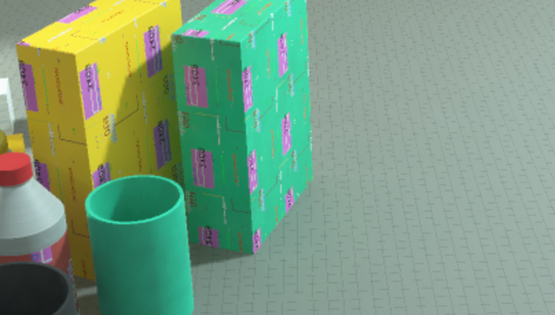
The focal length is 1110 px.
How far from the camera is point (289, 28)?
99.0cm

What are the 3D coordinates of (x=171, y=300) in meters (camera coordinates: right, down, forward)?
(-0.084, 0.112, 0.885)

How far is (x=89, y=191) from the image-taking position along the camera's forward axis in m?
0.919

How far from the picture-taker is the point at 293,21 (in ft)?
3.270

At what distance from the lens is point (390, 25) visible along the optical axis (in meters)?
1.471

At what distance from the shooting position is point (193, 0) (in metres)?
1.594

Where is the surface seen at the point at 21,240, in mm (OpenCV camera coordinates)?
(-190, 61, 830)

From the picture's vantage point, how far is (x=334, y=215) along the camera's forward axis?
3.423ft

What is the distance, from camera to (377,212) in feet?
3.426

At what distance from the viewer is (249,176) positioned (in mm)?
953

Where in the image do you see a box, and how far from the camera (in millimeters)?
(243, 113), 925 millimeters

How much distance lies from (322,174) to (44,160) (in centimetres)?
30.3
